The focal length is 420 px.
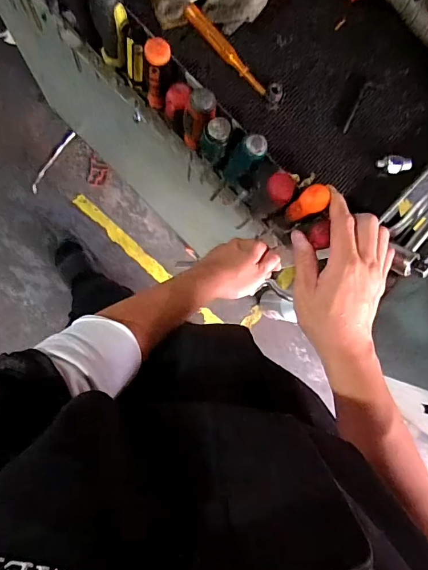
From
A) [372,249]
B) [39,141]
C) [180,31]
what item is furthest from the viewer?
[39,141]

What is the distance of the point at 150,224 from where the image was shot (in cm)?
139.5

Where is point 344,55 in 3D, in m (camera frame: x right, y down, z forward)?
(0.144, -0.252, 0.459)

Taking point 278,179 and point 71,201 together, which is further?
point 71,201

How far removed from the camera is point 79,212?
4.479ft

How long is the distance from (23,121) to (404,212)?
1.27 m

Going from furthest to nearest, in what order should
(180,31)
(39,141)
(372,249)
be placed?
1. (39,141)
2. (180,31)
3. (372,249)

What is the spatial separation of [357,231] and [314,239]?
3.8 centimetres

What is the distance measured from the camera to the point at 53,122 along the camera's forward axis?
135.6 cm

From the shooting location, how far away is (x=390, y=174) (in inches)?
17.56

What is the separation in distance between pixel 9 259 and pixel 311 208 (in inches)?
47.14

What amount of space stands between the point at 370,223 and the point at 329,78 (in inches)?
7.37

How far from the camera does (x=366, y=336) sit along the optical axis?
0.38 meters

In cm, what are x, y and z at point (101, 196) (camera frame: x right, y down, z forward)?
(-37.0, -29.1, 137.6)

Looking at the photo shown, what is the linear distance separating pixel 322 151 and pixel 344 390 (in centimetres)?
24.7

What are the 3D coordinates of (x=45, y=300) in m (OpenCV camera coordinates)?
(-0.545, 0.049, 1.352)

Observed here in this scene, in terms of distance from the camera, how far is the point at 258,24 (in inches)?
17.38

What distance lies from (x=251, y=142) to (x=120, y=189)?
1071mm

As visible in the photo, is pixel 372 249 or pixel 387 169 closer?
pixel 372 249

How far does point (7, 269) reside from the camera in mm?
1325

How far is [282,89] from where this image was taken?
0.44 metres

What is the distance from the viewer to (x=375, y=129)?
1.483 feet
